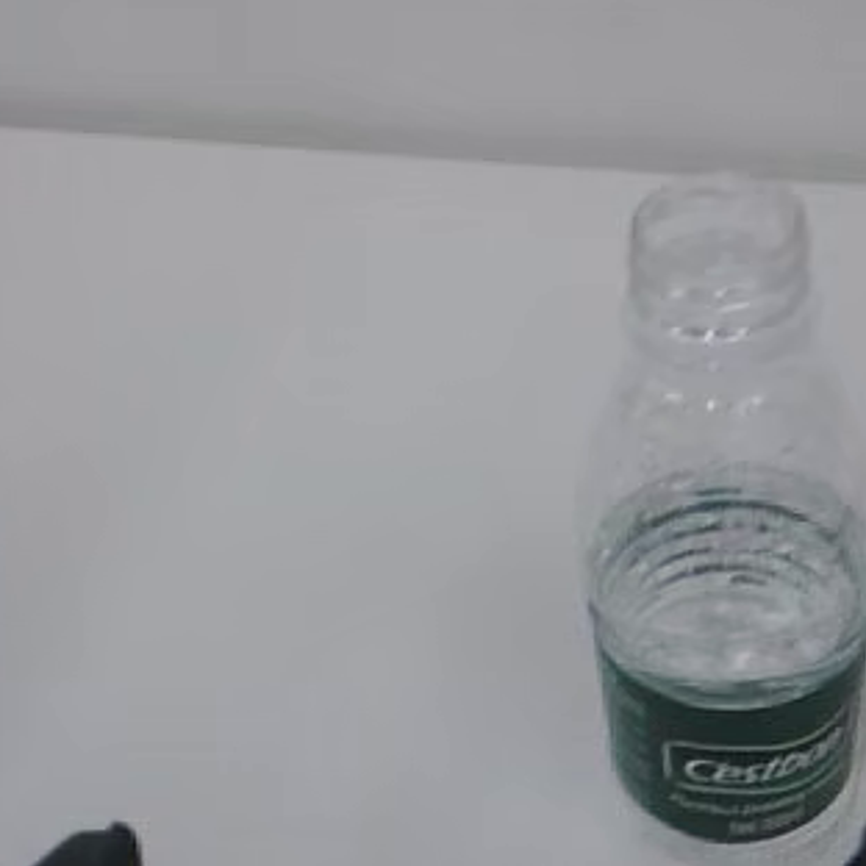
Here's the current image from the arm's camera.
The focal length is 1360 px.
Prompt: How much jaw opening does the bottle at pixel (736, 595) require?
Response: Approx. 5.6 cm.

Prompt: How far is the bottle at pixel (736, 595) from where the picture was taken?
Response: Approx. 26.3 cm.

